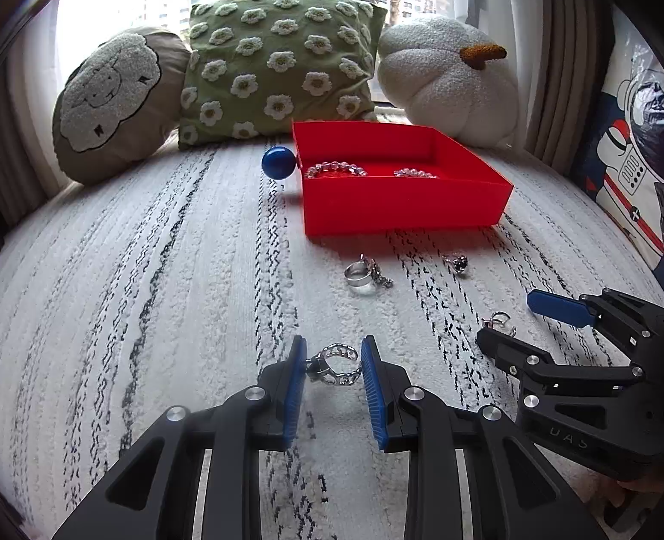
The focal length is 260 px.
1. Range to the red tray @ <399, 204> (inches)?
7.7 in
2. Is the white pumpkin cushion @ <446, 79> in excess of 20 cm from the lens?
Yes
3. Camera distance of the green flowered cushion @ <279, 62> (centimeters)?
32.1 cm
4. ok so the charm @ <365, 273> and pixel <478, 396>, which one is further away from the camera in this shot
The charm @ <365, 273>
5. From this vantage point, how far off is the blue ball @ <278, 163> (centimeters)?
23.1 cm
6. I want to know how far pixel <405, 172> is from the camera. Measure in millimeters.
289 mm
